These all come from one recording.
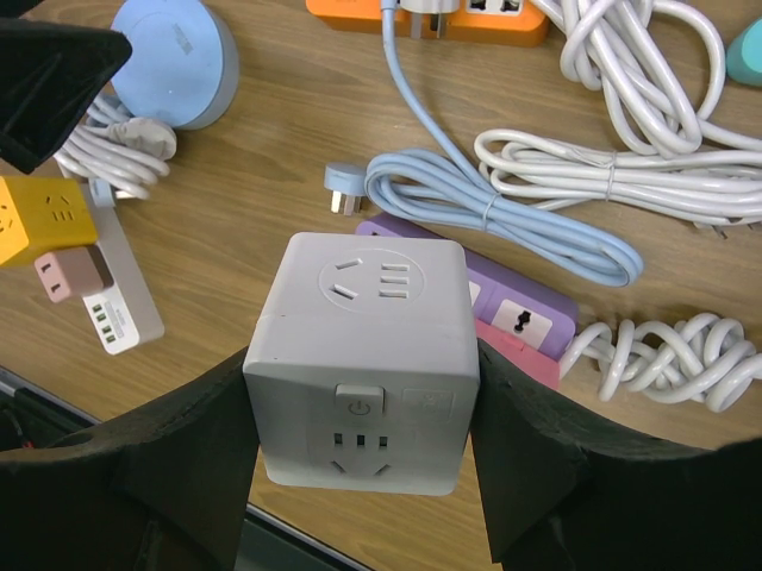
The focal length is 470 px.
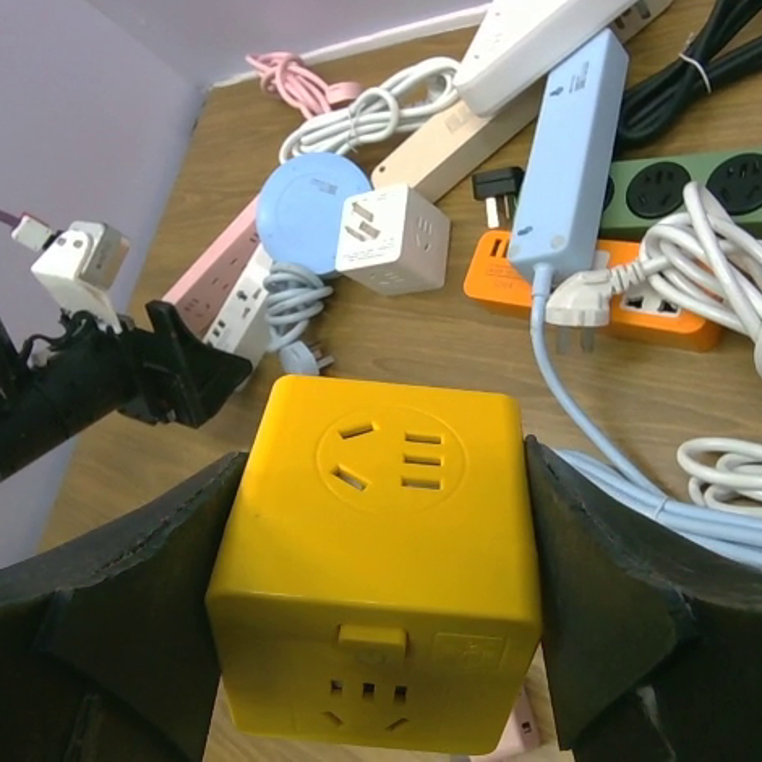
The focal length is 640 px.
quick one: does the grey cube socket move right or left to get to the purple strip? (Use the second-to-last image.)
Right

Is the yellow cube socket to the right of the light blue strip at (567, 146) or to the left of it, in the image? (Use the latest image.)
Left

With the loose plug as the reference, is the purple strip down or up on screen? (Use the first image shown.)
Down

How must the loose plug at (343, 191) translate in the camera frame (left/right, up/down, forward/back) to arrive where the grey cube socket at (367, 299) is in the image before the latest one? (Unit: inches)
0.9 inches to the right, then 2.8 inches down, then 7.8 inches back

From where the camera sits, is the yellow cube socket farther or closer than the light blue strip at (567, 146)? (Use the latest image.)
Closer

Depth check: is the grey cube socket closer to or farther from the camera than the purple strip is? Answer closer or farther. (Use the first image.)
Closer

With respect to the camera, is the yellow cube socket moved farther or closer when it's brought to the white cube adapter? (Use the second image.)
Farther

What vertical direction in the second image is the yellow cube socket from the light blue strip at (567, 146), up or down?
Down

